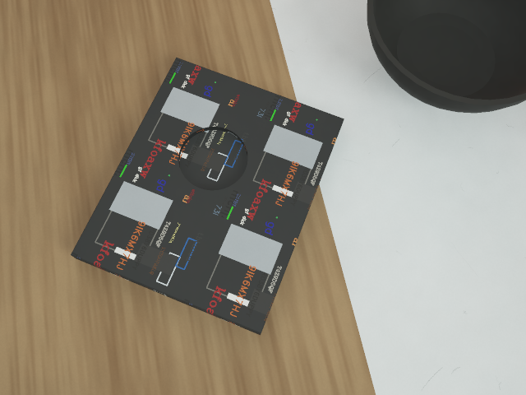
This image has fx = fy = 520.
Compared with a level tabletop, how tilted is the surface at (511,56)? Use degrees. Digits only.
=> 43
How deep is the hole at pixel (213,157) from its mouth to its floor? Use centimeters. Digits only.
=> 0.4
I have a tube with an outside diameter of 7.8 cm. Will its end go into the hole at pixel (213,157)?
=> no
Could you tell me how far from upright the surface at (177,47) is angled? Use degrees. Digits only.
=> 90
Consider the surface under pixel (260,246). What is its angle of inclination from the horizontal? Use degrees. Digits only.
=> 0
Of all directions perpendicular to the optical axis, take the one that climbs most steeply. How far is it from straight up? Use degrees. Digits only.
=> 71
